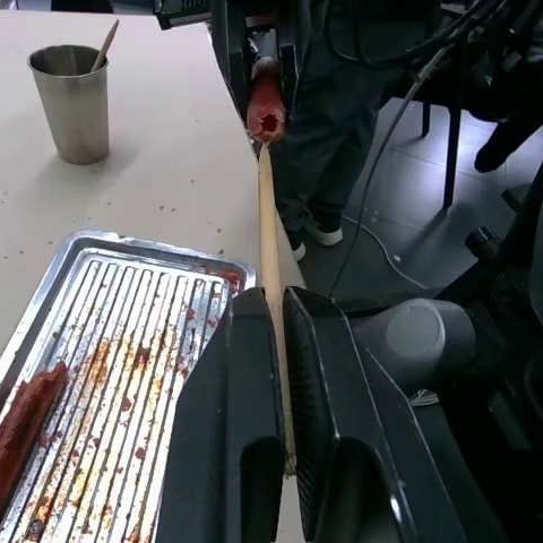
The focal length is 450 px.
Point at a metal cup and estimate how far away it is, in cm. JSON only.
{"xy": [74, 93], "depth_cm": 36.0}
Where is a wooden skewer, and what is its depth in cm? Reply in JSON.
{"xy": [267, 204], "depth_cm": 14.0}
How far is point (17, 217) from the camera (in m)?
0.350
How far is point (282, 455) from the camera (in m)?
0.060
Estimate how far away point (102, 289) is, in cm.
30.3
